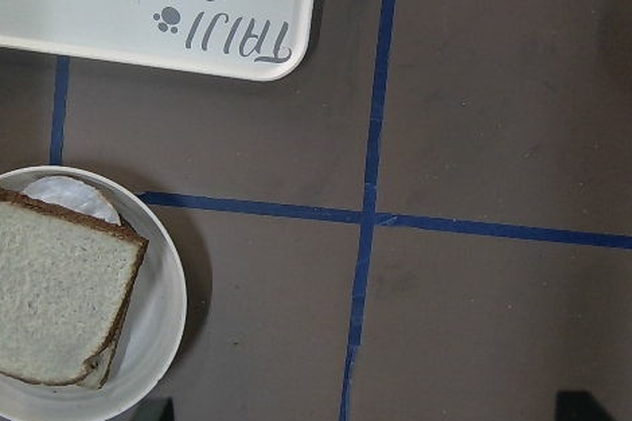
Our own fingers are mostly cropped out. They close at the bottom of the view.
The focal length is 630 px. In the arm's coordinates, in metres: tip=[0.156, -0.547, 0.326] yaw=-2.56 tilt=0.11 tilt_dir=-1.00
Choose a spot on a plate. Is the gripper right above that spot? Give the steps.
Plate: pixel (148, 343)
Spot straight below the gripper: (331, 254)
Gap right in the picture ≈ -0.144 m
Gap up in the picture ≈ -0.064 m
Picture right, in the arm's axes = (cos(yaw), sin(yaw)) = (cos(-2.56), sin(-2.56)) = (-0.836, -0.549)
Picture up, in the arm's axes = (-sin(yaw), cos(yaw)) = (0.549, -0.836)
Move = gap right × picture right + gap up × picture up = -0.144 × (-0.836, -0.549) + (-0.064) × (0.549, -0.836) = (0.085, 0.133) m
Goal = tip + move = (0.156, -0.547) + (0.085, 0.133) = (0.241, -0.414) m
Distance to move = √(0.085² + 0.133²) = 0.158 m
Lined up (within 0.02 m)? 0.158 ≥ 0.02, so no
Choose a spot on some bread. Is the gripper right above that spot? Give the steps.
Bread: pixel (59, 269)
Spot straight below the gripper: (331, 254)
Gap right in the picture ≈ -0.195 m
Gap up in the picture ≈ 0.000 m
Picture right, in the arm's axes = (cos(yaw), sin(yaw)) = (cos(-2.56), sin(-2.56)) = (-0.836, -0.549)
Picture up, in the arm's axes = (-sin(yaw), cos(yaw)) = (0.549, -0.836)
Move = gap right × picture right + gap up × picture up = -0.195 × (-0.836, -0.549) + 0.000 × (0.549, -0.836) = (0.163, 0.107) m
Goal = tip + move = (0.156, -0.547) + (0.163, 0.107) = (0.319, -0.440) m
Distance to move = √(0.163² + 0.107²) = 0.195 m
Lined up (within 0.02 m)? 0.195 ≥ 0.02, so no
